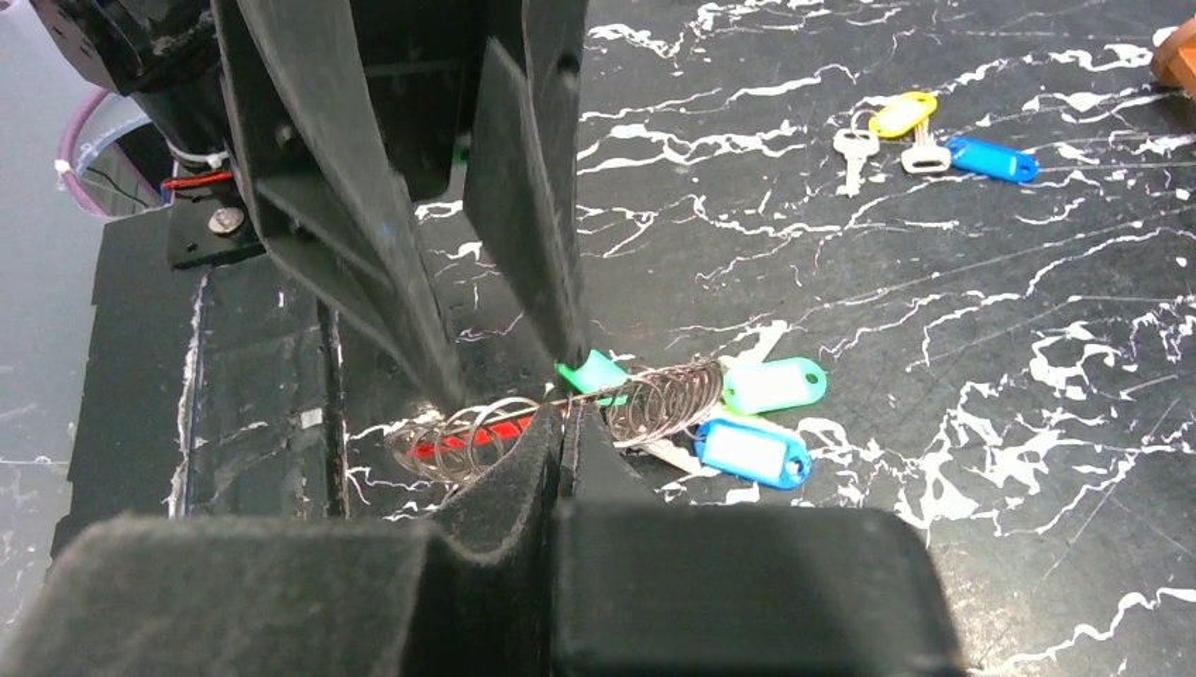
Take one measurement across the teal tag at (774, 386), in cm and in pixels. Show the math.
Actual span ≈ 2.2 cm
Opposite edges: (770, 361), (778, 407)
Span in the image = √((778 − 770)² + (407 − 361)²) = 47 px
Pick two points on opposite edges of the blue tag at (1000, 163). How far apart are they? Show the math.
Actual span ≈ 4.8 cm
Opposite edges: (948, 149), (1037, 173)
Span in the image = √((1037 − 948)² + (173 − 149)²) = 92 px
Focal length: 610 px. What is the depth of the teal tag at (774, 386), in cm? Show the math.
Depth = focal length × actual span ÷ span in the image = 610 × 2.2 ÷ 47 = 28.6 cm
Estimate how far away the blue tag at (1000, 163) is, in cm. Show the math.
Depth = focal length × actual span ÷ span in the image = 610 × 4.8 ÷ 92 = 31.8 cm
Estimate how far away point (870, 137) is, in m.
0.35
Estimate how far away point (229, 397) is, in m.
0.30
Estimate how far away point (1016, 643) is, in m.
0.22
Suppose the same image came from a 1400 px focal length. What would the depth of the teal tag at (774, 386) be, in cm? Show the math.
Depth = focal length × actual span ÷ span in the image = 1400 × 2.2 ÷ 47 = 65.5 cm
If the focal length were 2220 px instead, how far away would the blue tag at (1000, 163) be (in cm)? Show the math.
Depth = focal length × actual span ÷ span in the image = 2220 × 4.8 ÷ 92 = 115.8 cm
